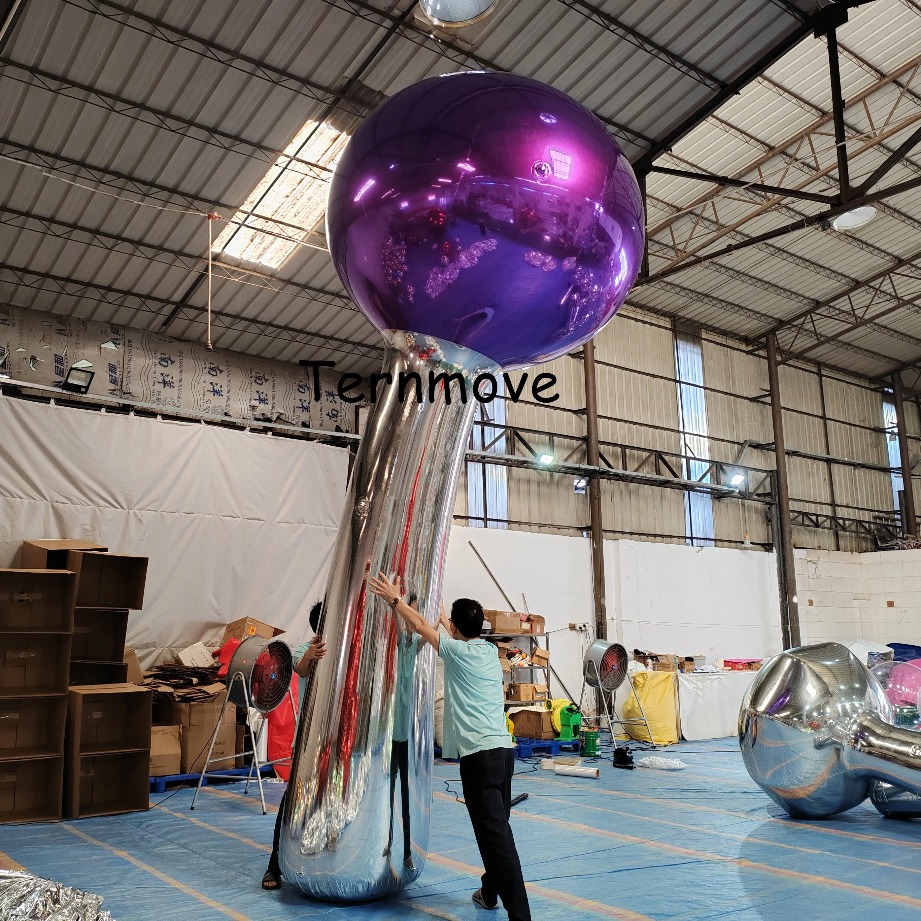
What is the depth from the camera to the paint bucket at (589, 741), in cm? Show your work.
Edges: (589, 729), (589, 758)
Actual size across the line of sight ≈ 38.7 cm
Size in the image = 758 - 729 = 29 px
Focal length ≈ 830 px
Distance from the camera = focal length * actual size / size in the image = 830 * 38.7 / 29 = 1107.6 cm
